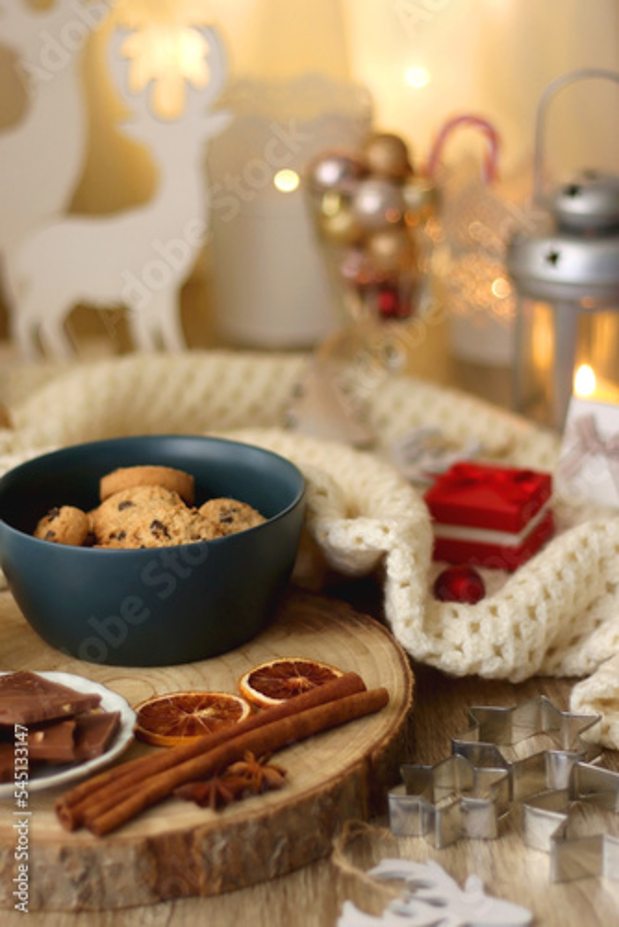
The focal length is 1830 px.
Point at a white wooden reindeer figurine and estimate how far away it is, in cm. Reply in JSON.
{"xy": [128, 236], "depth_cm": 148.9}
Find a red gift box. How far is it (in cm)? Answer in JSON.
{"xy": [490, 514], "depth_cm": 112.3}
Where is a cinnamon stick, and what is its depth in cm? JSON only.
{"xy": [167, 759], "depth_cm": 90.4}
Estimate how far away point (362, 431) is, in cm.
130.3
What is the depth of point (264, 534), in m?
0.988
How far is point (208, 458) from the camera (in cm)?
109.9
